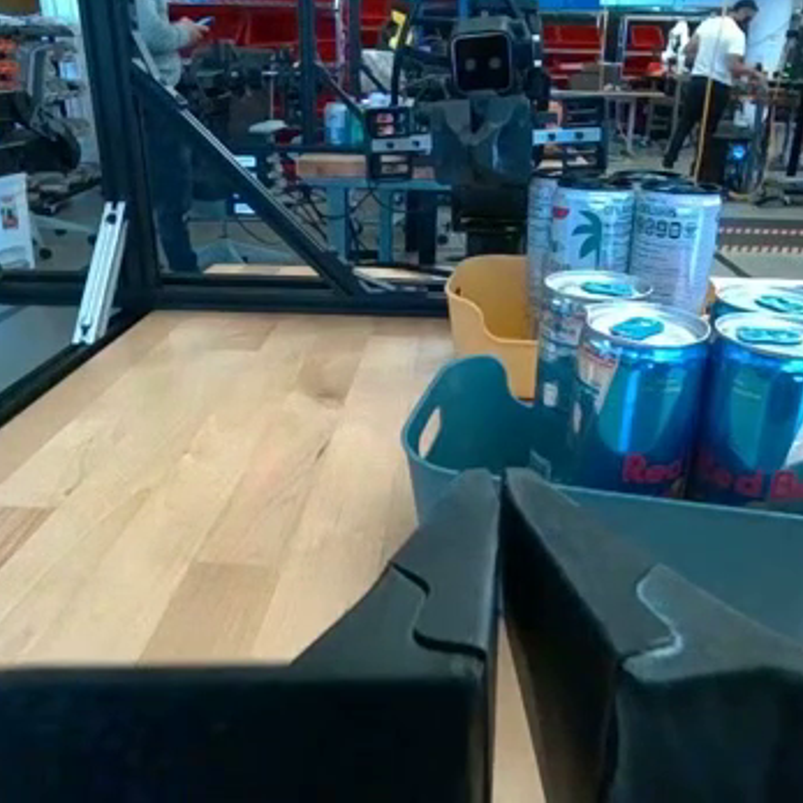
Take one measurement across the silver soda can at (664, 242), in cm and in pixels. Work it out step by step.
Actual size ~ 5.9 cm
Edge pixels: (632, 238), (717, 249)
Size in pixels = sqrt((717 - 632)**2 + (249 - 238)**2) = 86 px
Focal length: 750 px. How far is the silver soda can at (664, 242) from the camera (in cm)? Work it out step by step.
Distance from the camera = focal length * actual size / size in pixels = 750 * 5.9 / 86 = 51.5 cm
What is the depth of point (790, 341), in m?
0.28
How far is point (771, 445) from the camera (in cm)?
28.3
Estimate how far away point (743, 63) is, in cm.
451.9
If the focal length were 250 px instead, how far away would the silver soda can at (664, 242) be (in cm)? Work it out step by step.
Distance from the camera = focal length * actual size / size in pixels = 250 * 5.9 / 86 = 17.2 cm
